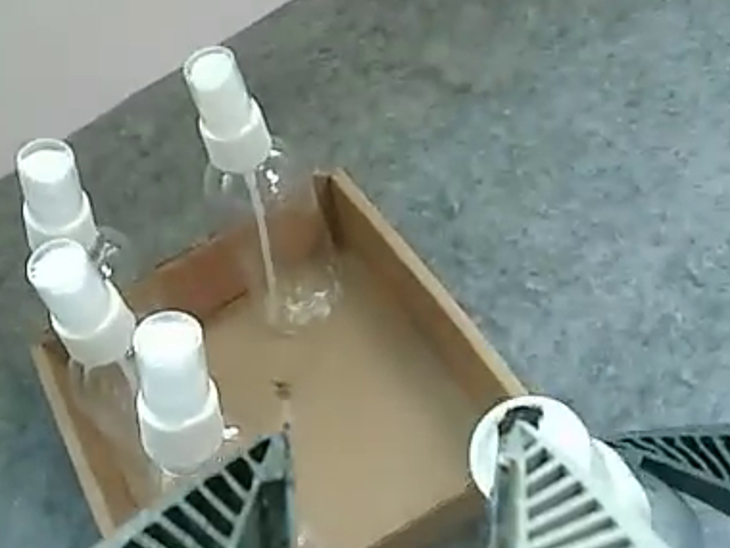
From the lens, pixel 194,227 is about 433 millimeters away.
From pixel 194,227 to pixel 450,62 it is 159 millimeters.
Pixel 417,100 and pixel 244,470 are 352 millimeters apart.
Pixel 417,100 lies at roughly 453 millimeters from the camera.
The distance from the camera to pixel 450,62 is 464 millimeters.
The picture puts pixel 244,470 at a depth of 123 millimeters.
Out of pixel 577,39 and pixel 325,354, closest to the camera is pixel 325,354.
